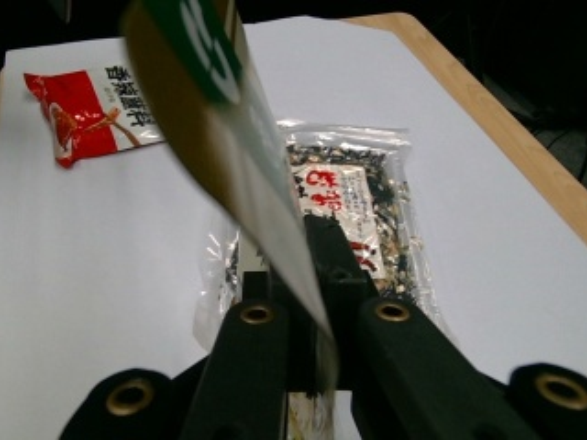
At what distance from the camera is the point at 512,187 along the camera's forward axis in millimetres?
402

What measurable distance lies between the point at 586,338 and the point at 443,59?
39.8cm

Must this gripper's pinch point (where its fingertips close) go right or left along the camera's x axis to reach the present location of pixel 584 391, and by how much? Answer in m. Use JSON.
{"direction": "right", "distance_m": 0.038}

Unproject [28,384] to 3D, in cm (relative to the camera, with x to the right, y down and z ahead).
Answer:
(-18.0, 11.2, 25.7)

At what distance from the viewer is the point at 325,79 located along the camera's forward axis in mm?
483

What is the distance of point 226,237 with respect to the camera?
32.4cm

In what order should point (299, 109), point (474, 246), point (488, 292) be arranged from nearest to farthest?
point (488, 292) → point (474, 246) → point (299, 109)

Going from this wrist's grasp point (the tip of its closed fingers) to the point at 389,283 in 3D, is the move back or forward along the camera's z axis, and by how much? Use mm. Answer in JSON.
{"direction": "forward", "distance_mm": 199}

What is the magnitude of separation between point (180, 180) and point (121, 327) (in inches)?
5.79

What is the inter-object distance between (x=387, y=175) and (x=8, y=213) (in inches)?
13.63

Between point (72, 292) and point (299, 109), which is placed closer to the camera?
point (72, 292)

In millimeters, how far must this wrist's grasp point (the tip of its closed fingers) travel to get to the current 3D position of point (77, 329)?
244

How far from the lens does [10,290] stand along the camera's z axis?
29.5 centimetres

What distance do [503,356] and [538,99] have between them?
151.7 cm

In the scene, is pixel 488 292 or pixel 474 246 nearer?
pixel 488 292

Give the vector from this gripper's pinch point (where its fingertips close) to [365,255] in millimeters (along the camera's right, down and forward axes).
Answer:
(56, 22, 211)

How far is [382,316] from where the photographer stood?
7.0 cm

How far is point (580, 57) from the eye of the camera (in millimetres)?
1326

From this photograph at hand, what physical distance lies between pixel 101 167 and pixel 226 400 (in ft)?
1.234

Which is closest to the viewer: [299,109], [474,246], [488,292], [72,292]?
[72,292]

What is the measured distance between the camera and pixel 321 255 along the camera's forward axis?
0.089 m

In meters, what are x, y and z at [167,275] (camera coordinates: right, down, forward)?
(-0.101, 0.045, 0.314)

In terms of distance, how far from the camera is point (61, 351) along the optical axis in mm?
272

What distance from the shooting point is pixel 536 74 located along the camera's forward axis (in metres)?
1.463

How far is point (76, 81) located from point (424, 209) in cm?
38.4

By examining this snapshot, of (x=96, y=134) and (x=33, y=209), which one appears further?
(x=96, y=134)

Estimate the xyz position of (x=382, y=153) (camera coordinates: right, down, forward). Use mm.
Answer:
(87, -66, 400)
